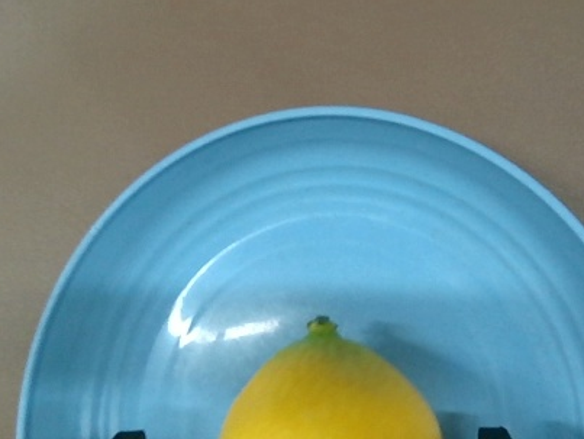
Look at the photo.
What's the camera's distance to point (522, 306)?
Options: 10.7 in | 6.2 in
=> 6.2 in
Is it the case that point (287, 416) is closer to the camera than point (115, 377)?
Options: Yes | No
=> Yes
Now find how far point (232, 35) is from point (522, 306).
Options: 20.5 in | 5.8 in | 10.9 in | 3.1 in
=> 5.8 in
